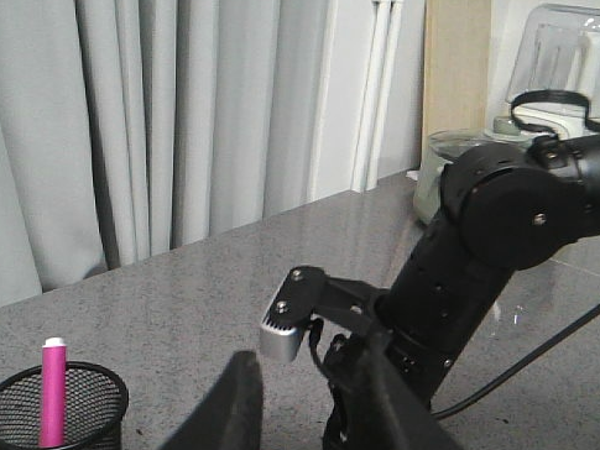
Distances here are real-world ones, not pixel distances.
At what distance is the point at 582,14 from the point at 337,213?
2.210ft

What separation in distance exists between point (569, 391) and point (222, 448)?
63.7 centimetres

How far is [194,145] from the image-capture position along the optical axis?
2.720 feet

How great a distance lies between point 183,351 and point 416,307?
1.126 feet

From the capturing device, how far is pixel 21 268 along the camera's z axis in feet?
2.224

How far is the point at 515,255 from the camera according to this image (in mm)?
320

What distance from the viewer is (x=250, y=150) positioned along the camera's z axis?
3.015 feet

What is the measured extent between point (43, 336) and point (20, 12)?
323mm

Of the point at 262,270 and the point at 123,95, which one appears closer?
the point at 123,95

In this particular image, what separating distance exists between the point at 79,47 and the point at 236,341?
1.177 ft

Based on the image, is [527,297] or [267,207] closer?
[527,297]

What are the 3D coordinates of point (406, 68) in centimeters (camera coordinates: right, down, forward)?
(20.7, -30.5, 118.4)

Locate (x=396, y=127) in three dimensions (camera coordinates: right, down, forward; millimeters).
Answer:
(195, -196, 1224)

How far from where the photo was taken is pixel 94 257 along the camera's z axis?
0.793 metres

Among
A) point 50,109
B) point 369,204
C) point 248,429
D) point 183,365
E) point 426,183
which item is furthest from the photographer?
point 369,204

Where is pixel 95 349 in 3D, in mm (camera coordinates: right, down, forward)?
(-204, 124, 618)

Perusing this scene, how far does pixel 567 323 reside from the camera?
30.05 inches

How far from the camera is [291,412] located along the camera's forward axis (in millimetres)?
565

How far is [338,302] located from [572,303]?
545 mm

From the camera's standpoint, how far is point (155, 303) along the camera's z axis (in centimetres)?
70.7

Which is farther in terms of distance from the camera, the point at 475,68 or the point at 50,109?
the point at 475,68

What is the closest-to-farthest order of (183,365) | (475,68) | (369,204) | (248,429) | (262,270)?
1. (248,429)
2. (183,365)
3. (262,270)
4. (369,204)
5. (475,68)

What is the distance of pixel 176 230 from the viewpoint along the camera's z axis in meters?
0.883
